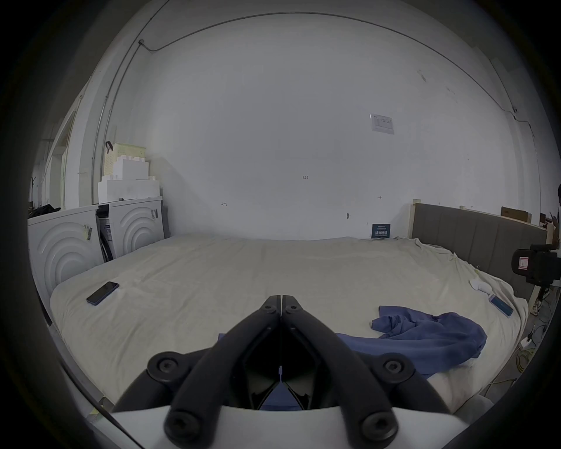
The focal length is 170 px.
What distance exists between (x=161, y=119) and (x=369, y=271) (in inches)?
85.42

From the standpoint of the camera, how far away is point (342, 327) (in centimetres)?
36.2

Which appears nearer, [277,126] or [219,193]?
[277,126]

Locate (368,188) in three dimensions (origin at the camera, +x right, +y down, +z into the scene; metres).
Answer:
(0.698, -0.295, 1.180)

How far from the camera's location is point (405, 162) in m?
1.100

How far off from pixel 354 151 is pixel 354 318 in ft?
3.892

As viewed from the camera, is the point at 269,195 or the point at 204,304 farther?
the point at 269,195

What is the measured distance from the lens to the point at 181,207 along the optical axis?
134.5 cm

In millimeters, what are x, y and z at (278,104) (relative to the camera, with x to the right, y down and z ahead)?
(-22, -977, 1116)

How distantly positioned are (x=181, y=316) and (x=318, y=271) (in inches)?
21.80

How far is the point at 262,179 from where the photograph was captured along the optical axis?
124.4cm

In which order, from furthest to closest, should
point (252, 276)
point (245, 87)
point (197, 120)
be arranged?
point (197, 120) > point (245, 87) > point (252, 276)

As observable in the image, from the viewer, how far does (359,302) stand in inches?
18.03

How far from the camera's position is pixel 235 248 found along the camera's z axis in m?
0.982

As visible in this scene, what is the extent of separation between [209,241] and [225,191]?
1.436 ft

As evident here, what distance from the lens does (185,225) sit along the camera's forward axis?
4.502 ft

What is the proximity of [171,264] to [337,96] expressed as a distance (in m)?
1.652

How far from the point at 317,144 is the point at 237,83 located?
0.932m

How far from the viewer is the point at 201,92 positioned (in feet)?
3.683

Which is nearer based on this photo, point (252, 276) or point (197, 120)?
point (252, 276)

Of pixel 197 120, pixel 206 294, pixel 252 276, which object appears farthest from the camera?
pixel 197 120

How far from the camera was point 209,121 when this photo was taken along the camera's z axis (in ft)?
3.873

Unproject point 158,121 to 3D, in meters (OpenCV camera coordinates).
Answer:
(-1.289, -1.095, 1.201)
